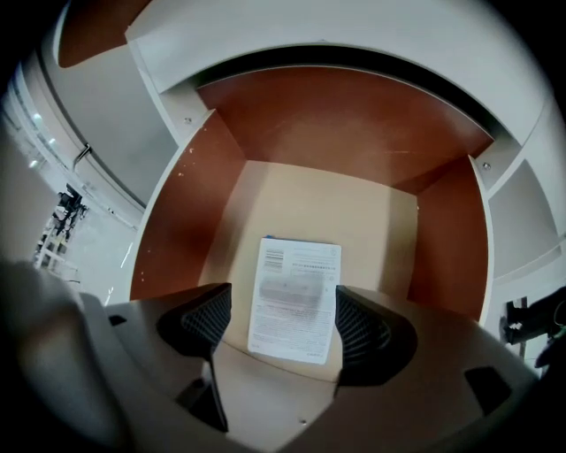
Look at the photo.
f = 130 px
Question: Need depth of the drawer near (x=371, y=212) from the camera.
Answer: 153 millimetres.

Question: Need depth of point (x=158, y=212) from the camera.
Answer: 100 millimetres.

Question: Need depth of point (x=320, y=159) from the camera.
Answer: 165 millimetres.

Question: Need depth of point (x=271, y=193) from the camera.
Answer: 187 millimetres.

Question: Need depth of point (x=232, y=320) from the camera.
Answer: 147 millimetres.

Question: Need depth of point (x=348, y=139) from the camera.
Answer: 121 millimetres.

